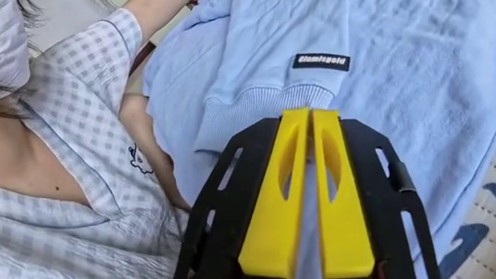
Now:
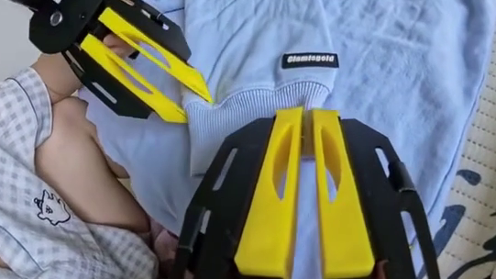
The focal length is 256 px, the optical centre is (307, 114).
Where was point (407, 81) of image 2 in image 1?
[435, 78]
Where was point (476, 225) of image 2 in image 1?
out of view
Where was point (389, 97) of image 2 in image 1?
[412, 96]
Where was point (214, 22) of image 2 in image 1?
[253, 27]
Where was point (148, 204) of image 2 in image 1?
[186, 191]
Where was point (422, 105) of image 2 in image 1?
[449, 105]
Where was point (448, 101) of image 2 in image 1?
[478, 101]
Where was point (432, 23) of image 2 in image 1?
[468, 15]
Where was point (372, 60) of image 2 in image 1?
[400, 57]
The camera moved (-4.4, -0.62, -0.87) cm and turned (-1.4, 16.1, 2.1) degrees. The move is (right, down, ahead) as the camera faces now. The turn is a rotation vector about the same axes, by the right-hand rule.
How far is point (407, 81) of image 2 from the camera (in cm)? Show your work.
In image 1: (435, 78)
Lens distortion: too large to triangulate
Estimated depth ≈ 21.3 cm
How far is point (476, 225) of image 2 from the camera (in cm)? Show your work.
In image 1: out of view, so can't triangulate
Estimated depth ≈ 16.0 cm
